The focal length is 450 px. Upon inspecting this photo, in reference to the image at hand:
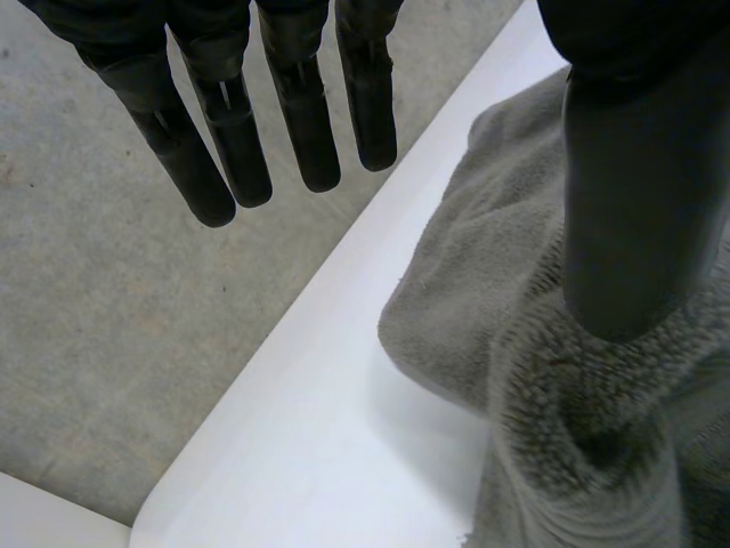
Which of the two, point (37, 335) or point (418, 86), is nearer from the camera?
point (37, 335)

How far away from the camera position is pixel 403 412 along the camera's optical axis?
0.334m

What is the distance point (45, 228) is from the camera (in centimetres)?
58.0

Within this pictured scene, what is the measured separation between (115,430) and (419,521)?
1.799ft

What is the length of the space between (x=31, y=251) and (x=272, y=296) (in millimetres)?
321

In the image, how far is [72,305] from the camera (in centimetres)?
60.1

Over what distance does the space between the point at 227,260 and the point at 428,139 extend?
1.221ft

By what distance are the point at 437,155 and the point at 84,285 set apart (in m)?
0.520

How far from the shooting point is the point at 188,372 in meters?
0.670

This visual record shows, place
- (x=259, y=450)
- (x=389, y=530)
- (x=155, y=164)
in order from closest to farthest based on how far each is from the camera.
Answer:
(x=389, y=530)
(x=259, y=450)
(x=155, y=164)

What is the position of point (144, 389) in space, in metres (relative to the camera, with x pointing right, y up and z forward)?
(-0.323, -0.163, 0.648)

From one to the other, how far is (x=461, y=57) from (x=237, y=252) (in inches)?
20.74

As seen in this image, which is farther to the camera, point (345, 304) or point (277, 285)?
point (277, 285)

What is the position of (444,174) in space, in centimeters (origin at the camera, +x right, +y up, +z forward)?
(10.0, 13.3, 57.3)

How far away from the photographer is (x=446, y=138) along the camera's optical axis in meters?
0.660

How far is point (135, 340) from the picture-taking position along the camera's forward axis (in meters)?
0.636

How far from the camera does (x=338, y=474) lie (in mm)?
346

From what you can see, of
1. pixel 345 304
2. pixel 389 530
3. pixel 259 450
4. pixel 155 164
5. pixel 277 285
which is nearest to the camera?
pixel 389 530

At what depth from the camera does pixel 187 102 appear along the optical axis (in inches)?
24.92

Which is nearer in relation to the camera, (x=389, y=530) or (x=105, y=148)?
(x=389, y=530)

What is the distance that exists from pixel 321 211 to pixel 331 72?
0.727ft

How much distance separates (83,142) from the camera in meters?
0.587

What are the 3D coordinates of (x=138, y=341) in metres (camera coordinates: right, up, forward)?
(-0.326, -0.092, 0.638)
